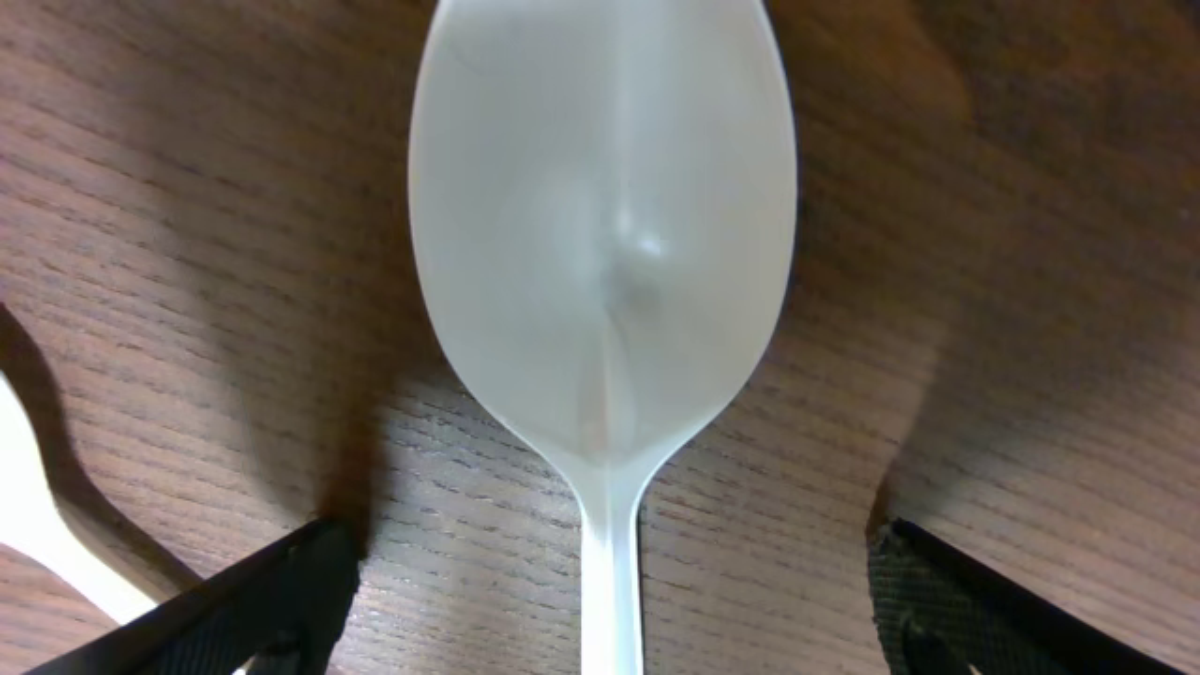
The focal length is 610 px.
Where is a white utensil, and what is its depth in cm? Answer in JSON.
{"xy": [34, 533], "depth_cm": 8.8}
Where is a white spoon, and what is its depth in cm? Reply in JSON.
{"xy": [602, 143], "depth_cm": 6.1}
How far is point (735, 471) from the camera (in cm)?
9.0
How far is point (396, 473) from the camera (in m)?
0.089
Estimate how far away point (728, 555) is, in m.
0.099
